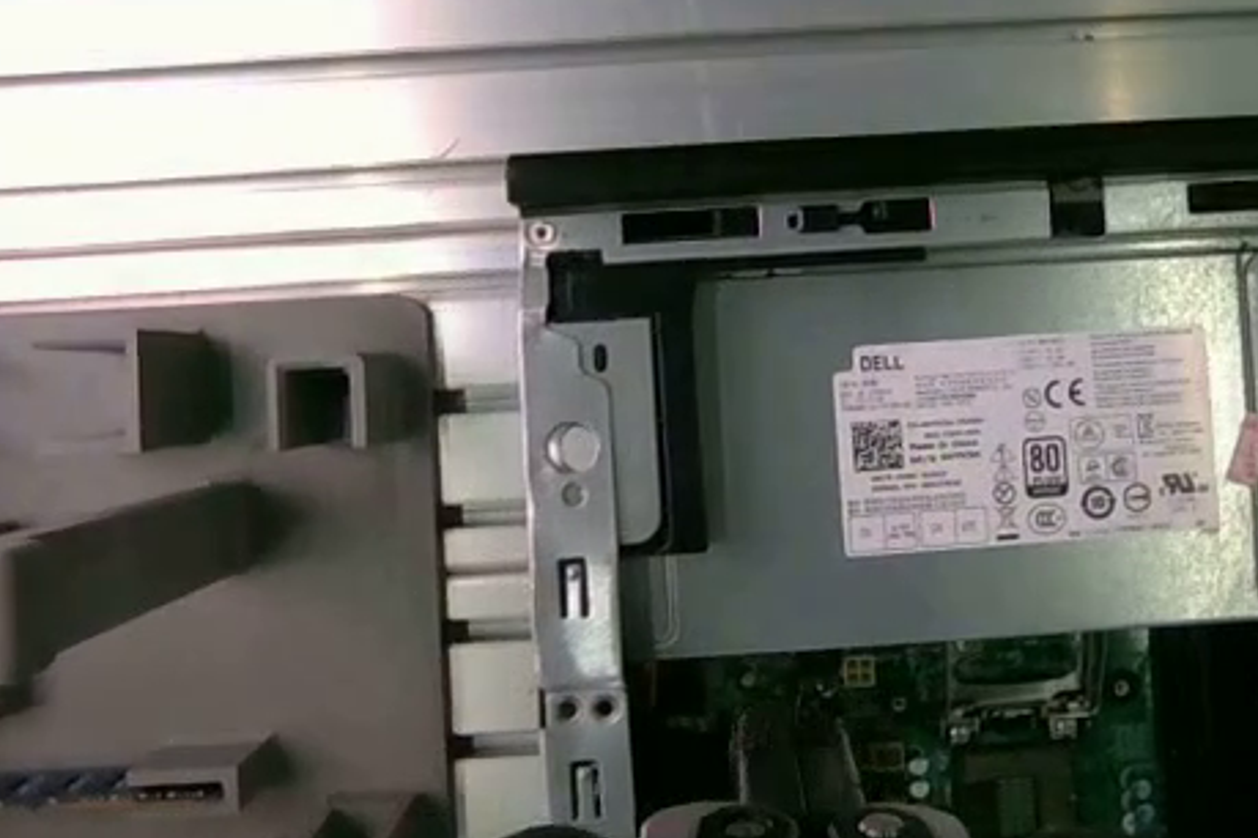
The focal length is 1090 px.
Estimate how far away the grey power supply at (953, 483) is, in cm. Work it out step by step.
Physical size ≈ 7.6 cm
Edges: (939, 266), (964, 637)
Size in the image = √((964 − 939)² + (637 − 266)²) = 372 px
Distance = focal length × physical size / size in the image = 1090 × 7.6 / 372 = 22.3 cm
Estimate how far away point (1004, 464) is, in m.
0.22
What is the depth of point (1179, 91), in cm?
38.5
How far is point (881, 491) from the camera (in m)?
0.22
